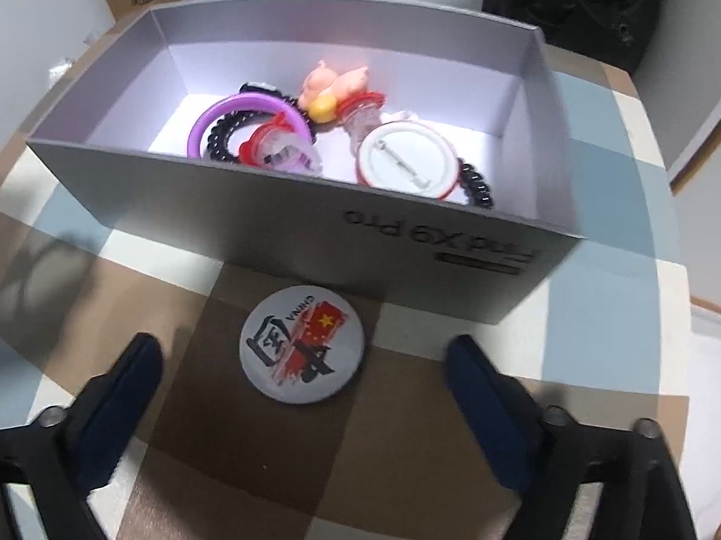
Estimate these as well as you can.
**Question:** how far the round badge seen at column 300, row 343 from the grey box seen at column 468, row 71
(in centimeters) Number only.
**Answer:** 13

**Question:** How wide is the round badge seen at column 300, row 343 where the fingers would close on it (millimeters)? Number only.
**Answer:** 42

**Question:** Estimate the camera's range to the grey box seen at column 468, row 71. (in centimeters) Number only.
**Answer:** 14

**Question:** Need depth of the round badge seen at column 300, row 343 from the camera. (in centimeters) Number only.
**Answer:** 12

